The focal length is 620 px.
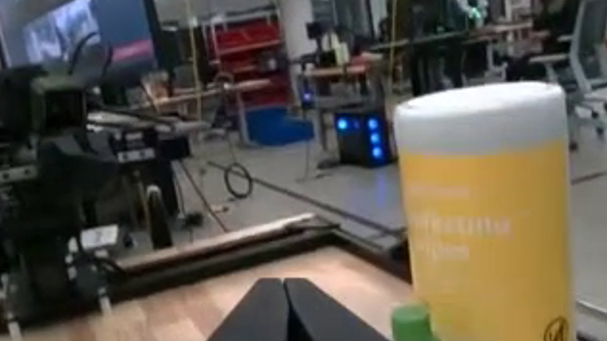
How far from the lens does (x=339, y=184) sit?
16.854 feet

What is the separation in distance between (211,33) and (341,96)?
140.9 cm

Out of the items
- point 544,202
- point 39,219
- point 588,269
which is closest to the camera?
point 544,202

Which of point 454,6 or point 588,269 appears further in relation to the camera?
point 454,6

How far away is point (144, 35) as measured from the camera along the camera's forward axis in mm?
1052

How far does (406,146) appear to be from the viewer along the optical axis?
423mm

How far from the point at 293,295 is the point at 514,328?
1.168 ft

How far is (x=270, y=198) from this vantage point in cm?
503.7

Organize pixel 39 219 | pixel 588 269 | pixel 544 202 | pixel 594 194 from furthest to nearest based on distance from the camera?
pixel 594 194 → pixel 588 269 → pixel 39 219 → pixel 544 202

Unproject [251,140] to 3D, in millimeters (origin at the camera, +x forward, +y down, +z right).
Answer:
(6398, -300, -549)

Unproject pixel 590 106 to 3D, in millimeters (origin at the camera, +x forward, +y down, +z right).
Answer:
(5637, -536, 2408)

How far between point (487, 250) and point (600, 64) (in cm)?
566.1

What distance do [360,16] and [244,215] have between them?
8.438ft

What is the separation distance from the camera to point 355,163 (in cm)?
595.9

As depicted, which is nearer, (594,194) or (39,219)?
(39,219)

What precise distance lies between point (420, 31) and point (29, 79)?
534.9cm

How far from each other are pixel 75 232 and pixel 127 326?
0.136m

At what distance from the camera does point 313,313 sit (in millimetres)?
89

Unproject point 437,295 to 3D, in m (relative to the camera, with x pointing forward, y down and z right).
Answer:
(0.429, 0.085, 0.088)

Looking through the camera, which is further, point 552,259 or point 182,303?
point 182,303

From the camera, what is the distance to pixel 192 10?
19.038ft

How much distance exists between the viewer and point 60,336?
2.164ft

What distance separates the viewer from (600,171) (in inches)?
173.32
